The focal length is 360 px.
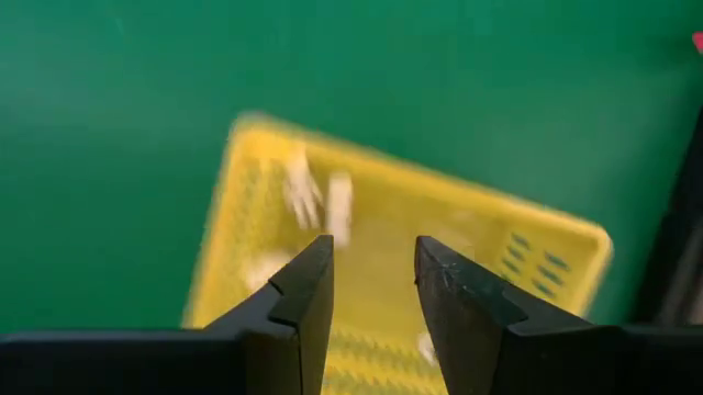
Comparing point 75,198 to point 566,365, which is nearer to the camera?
point 566,365

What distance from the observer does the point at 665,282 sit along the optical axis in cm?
18.6

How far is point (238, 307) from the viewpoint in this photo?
0.212ft

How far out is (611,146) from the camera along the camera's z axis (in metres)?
0.186

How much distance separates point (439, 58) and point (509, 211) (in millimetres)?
88

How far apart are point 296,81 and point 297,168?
4.5 centimetres

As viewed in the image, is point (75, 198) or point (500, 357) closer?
point (500, 357)

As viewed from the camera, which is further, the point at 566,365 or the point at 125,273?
the point at 125,273

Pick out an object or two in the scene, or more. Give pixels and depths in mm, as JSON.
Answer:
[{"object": "yellow tray", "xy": [484, 254], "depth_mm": 195}]

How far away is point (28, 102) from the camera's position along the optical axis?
0.188 metres

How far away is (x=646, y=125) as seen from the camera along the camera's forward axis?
184 millimetres

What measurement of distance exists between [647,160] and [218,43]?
0.233m

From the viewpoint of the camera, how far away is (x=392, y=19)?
0.177m

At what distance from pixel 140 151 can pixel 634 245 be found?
276 millimetres

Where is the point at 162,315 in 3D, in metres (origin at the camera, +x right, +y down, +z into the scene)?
(-0.110, 0.071, 0.209)

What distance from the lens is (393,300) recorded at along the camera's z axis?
0.661 ft

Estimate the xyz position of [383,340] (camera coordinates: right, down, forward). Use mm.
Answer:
(20, 84, 206)

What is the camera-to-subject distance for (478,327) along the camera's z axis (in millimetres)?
67
